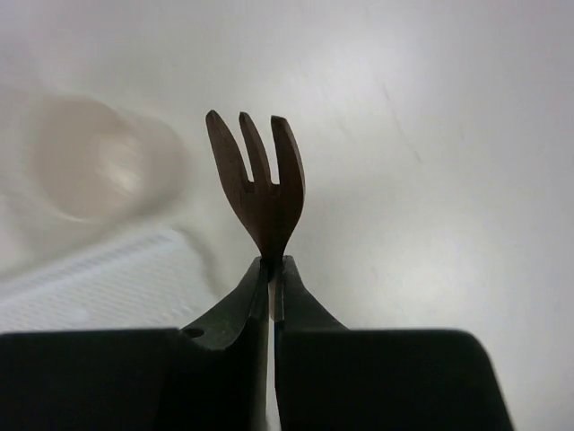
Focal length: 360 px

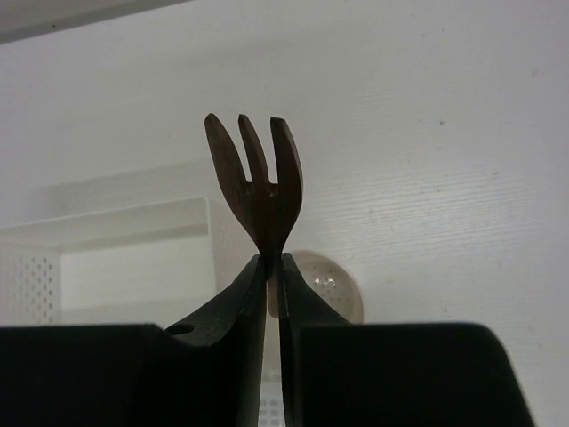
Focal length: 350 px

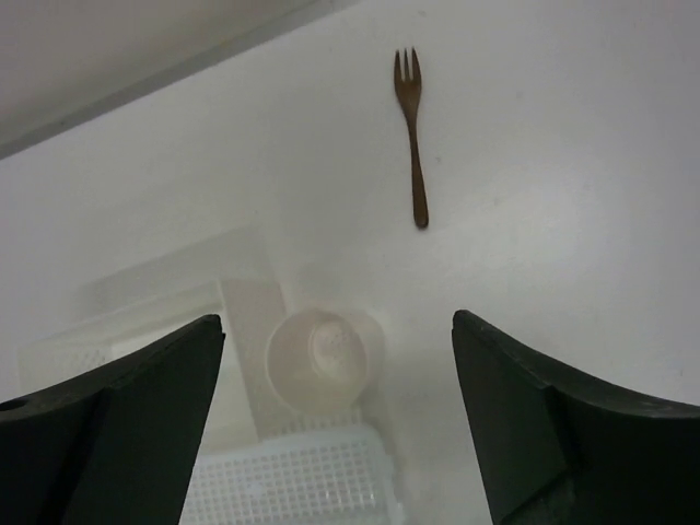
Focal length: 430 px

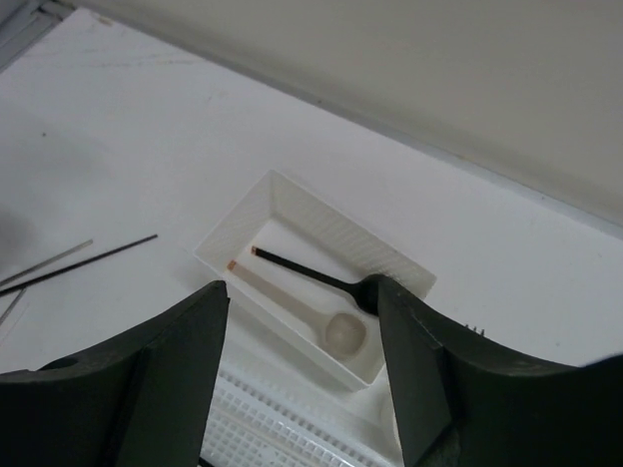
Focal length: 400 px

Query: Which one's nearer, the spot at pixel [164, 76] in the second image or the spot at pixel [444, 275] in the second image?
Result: spot at pixel [444, 275] in the second image
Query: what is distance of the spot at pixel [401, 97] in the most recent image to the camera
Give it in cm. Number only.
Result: 51.9
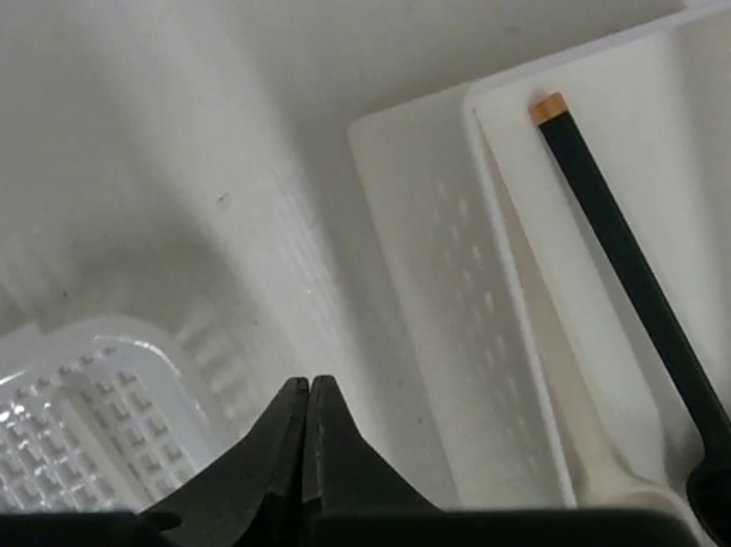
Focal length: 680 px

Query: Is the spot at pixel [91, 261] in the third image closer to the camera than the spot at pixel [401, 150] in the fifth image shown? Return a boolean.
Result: false
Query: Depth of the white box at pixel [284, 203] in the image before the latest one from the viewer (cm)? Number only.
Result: 49.3
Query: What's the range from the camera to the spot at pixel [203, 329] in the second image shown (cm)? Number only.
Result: 7.2
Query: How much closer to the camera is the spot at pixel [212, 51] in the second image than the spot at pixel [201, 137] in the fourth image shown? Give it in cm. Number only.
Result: 19.4
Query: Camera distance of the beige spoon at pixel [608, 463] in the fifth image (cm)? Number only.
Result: 23.7
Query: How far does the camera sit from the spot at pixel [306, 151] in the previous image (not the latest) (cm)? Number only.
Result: 53.5
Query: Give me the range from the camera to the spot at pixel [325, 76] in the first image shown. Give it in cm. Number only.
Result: 26.6
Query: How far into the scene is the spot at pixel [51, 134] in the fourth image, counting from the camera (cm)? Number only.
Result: 53.5
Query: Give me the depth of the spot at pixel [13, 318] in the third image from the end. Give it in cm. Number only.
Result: 48.3
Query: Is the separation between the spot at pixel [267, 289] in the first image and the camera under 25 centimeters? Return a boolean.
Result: true
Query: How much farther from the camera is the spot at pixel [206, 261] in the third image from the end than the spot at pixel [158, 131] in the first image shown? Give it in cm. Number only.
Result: 14.3
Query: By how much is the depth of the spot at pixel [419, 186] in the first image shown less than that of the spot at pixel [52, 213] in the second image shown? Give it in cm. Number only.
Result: 7.3
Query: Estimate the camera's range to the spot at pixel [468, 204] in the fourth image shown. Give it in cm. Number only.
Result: 50.9
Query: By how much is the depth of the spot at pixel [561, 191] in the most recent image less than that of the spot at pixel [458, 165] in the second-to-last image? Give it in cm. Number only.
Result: 32.2
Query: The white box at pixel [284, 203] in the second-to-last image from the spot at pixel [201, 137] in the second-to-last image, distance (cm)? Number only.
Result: 15.6
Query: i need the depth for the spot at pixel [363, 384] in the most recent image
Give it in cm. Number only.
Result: 21.7
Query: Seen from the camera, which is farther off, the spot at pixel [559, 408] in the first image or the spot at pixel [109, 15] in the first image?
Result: spot at pixel [559, 408] in the first image
